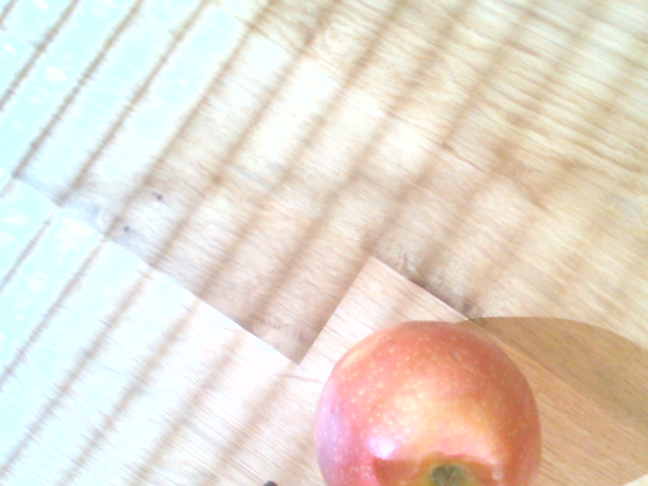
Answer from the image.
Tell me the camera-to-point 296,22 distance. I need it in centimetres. Approx. 24.1 cm
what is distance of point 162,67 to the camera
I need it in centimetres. Approx. 24.3 cm
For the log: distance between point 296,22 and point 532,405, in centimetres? Approx. 16.3 cm
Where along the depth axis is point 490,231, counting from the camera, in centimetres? Approx. 23.1 cm
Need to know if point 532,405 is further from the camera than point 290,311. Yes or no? No
